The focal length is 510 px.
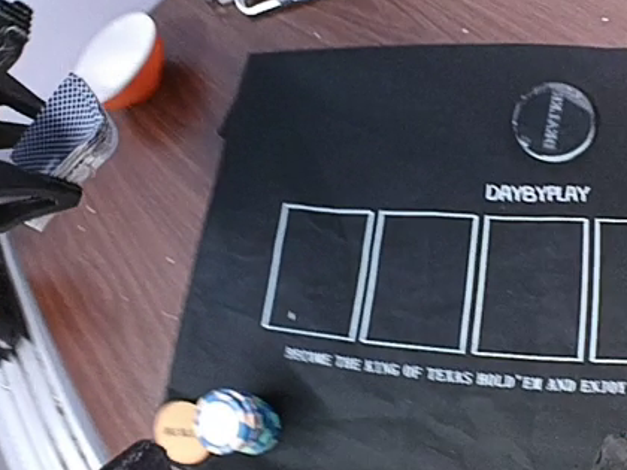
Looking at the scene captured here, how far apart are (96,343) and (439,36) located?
419mm

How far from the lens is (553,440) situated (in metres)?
0.268

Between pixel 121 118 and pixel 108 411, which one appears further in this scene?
pixel 121 118

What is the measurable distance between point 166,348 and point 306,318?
13.3 centimetres

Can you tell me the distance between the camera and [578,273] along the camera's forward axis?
0.967 feet

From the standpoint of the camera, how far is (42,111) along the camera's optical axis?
0.922 feet

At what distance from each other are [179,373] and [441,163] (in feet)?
0.852

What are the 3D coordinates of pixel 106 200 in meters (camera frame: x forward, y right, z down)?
(0.504, -0.218, -0.033)

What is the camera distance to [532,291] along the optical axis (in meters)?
0.305

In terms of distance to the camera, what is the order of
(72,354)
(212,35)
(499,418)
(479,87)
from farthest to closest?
(212,35)
(72,354)
(479,87)
(499,418)

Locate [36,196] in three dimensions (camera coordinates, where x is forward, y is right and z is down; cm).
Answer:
(26.5, -16.1, -2.0)

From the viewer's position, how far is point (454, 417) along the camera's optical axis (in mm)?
299

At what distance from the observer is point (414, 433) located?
0.306 metres

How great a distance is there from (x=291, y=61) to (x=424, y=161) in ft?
0.544

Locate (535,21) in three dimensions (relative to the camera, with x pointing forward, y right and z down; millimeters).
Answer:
(369, 183, -179)

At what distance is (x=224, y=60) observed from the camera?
502mm

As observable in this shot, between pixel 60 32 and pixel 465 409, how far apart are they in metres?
0.667

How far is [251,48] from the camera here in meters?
0.491

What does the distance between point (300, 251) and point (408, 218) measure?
0.084 meters

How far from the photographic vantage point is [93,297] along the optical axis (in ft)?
1.534

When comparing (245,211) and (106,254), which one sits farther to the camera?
(106,254)

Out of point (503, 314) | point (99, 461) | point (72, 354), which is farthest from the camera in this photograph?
point (72, 354)

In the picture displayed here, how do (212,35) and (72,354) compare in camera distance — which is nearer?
(72,354)
